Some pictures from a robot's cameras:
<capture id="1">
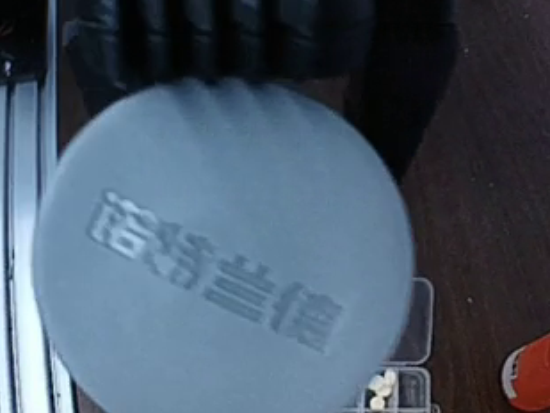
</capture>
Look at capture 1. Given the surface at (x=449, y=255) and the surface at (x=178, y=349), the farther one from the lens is the surface at (x=449, y=255).
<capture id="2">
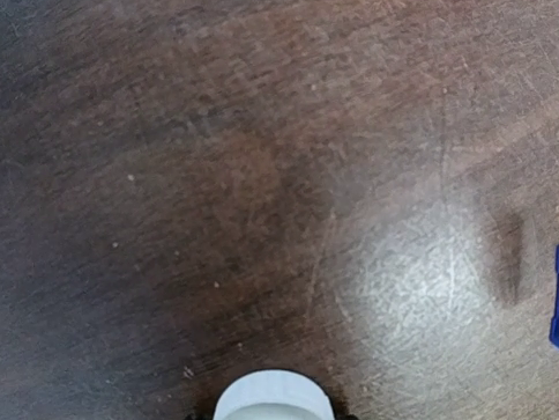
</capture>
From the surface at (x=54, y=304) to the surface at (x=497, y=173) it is 11.0 cm.
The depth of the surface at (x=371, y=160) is 7.9 cm.
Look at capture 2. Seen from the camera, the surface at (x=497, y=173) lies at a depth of 8.0 cm.
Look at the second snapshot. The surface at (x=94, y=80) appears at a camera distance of 7.4 cm.
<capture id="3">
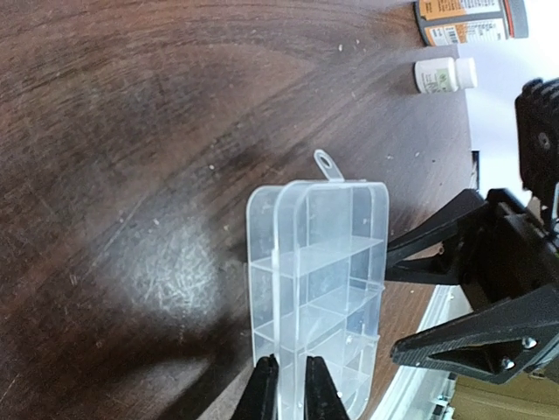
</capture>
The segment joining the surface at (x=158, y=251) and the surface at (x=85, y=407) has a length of 4.9 cm.
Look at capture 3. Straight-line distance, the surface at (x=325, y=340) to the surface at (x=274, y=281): 5.0 cm.
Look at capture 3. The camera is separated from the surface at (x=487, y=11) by 17.1 cm.
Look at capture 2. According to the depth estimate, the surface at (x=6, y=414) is 8.9 cm from the camera.
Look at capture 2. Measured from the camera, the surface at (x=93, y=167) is 7.7 cm away.
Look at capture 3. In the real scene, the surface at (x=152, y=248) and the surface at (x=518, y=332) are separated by 13.6 cm, point to point.
